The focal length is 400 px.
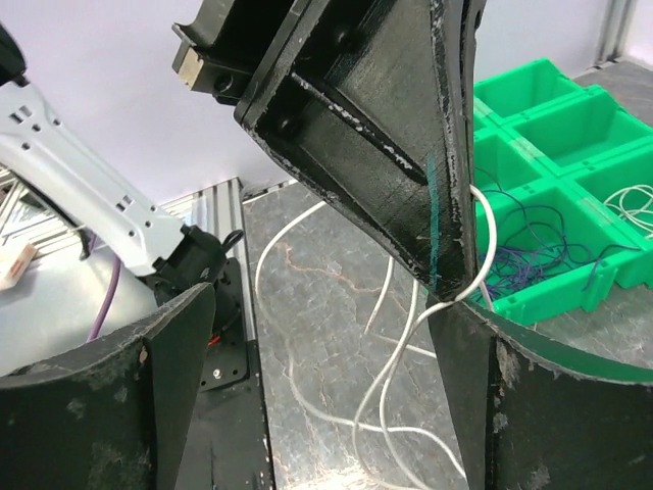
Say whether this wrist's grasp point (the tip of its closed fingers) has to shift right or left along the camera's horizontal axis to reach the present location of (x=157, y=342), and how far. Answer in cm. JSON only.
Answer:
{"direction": "left", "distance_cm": 3.9}

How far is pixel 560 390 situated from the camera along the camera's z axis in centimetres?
6.7

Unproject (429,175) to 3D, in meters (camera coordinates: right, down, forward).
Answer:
(0.028, -0.019, 0.107)

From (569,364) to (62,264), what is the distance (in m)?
0.823

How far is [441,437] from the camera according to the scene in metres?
0.367

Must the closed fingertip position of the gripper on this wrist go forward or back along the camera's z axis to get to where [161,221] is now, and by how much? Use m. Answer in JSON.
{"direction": "forward", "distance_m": 0.254}

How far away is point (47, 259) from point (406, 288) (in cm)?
66.6

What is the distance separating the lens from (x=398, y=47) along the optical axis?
0.103 metres

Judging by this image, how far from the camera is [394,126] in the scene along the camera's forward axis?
10.9cm

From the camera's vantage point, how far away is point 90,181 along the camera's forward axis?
362 mm

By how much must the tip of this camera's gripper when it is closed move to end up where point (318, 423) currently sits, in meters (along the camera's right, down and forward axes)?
(-0.004, 0.164, 0.258)

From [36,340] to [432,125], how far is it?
70.5 centimetres

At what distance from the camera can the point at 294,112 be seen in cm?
12.0

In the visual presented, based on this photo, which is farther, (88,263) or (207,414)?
(88,263)

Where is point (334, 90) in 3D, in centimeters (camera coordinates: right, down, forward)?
(0.3, -4.5, 11.4)

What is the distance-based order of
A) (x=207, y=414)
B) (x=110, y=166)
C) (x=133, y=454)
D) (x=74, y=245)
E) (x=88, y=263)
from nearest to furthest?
(x=133, y=454) < (x=110, y=166) < (x=207, y=414) < (x=88, y=263) < (x=74, y=245)

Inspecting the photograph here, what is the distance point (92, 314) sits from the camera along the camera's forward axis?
0.605 metres

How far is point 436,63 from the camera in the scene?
96 mm

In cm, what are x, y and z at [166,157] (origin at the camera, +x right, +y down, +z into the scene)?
(-27.6, -15.4, 69.4)

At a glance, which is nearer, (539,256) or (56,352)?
(539,256)

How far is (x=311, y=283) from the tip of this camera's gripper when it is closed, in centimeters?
38.4

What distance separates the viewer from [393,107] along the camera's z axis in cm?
10.8

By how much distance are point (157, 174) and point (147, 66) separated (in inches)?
7.41

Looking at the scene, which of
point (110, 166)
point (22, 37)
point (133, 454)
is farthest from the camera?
point (22, 37)

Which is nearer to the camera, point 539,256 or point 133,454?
point 133,454

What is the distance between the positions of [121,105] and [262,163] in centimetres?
24.7

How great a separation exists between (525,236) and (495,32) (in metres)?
0.405
